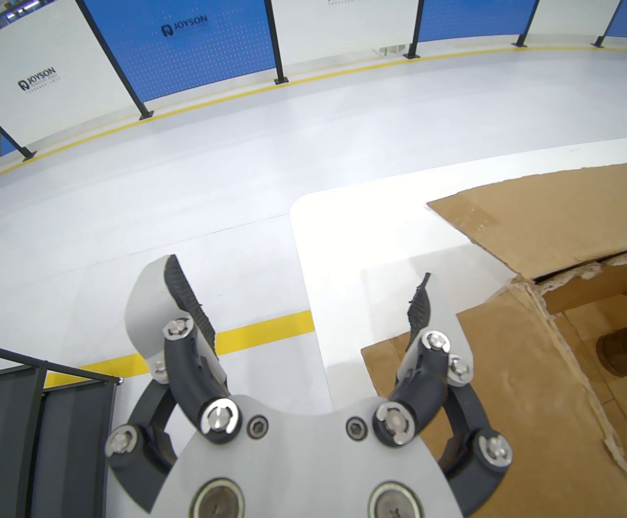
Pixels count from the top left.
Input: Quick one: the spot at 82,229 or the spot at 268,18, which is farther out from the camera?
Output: the spot at 268,18
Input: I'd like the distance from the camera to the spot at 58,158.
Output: 204 cm
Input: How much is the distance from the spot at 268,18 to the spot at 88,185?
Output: 201 cm
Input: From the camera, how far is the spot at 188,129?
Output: 197 cm
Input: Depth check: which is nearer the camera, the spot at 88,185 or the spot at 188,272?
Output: the spot at 188,272
